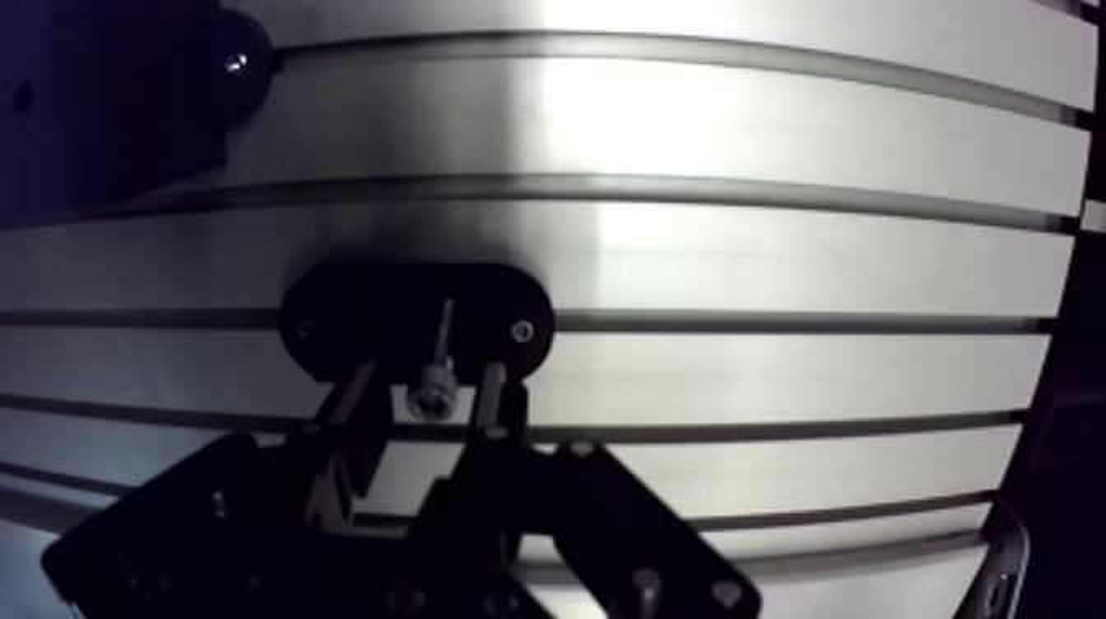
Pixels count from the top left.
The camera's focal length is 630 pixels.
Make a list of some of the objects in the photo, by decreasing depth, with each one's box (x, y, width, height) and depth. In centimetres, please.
- black oval plate: [278, 262, 277, 122]; 22.1 cm
- black plastic bracket: [0, 0, 273, 226]; 13.6 cm

